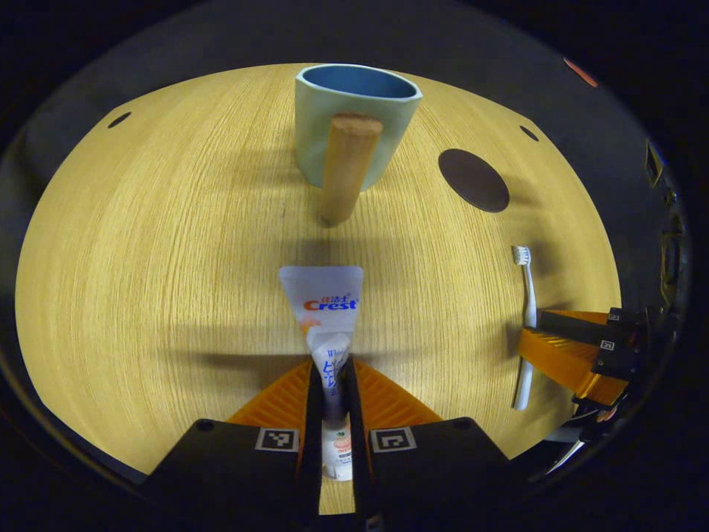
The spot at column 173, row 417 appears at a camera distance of 9 centimetres.
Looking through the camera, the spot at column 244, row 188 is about 15 centimetres away.
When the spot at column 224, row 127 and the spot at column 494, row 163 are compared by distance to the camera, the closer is the spot at column 224, row 127.
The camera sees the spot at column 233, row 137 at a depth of 16 centimetres.
